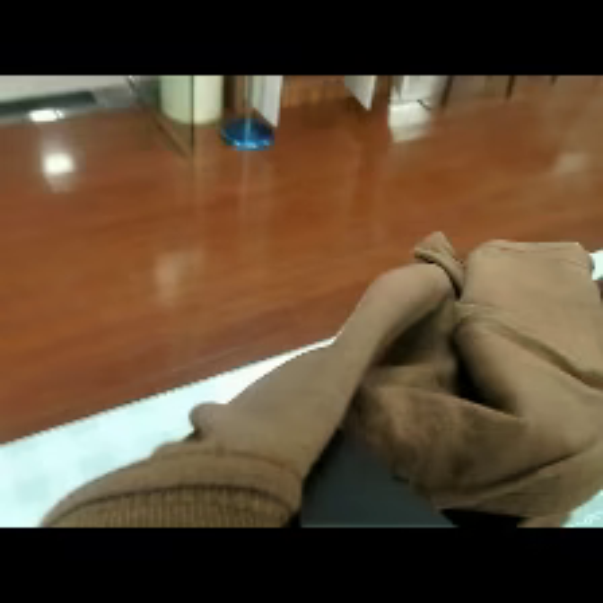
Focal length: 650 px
Q1. Guess how far the point at 152,418 is from the lens.
A1. Roughly 0.841 m

Q2. Is the point at 87,423 less than 1.1 m from the camera? Write 1 for yes and 0 for no.
A2. 1

Q3. is the camera less than 0.5 m away from the point at 106,437
Write 1 for yes and 0 for no.
A3. 0

Q4. I want to know how far the point at 125,440 is from the camera.
A4. Roughly 0.815 m

Q5. How far does the camera sit from the point at 41,445?
A5. Roughly 0.797 m

Q6. 0.5 m — is the point at 84,432 closer than that to the camera? Write 1 for yes and 0 for no.
A6. 0

